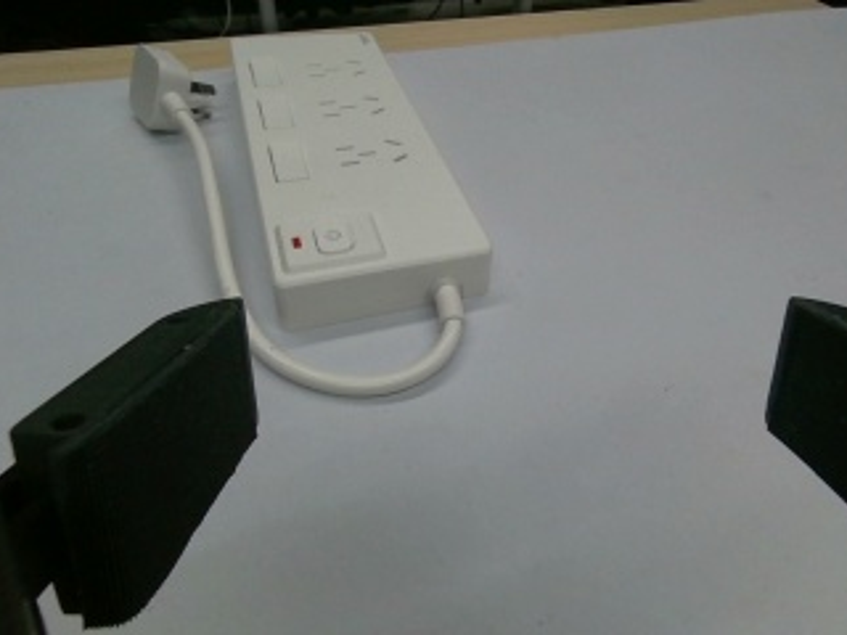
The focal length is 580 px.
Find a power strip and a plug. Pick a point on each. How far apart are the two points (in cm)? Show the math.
Power strip: at (374, 231), depth ≈ 22.6 cm
Plug: at (160, 72), depth ≈ 28.2 cm
Offset in the image plane ≈ 14.5 cm
Depth offset = 28.2 - 22.6 = 5.6 cm
Distance = sqrt(offset in the image plane^2 + depth offset^2) = sqrt(14.5^2 + 5.6^2) = 15.5 cm
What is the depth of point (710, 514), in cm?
18.7
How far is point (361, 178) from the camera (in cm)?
25.2
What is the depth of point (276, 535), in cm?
16.9
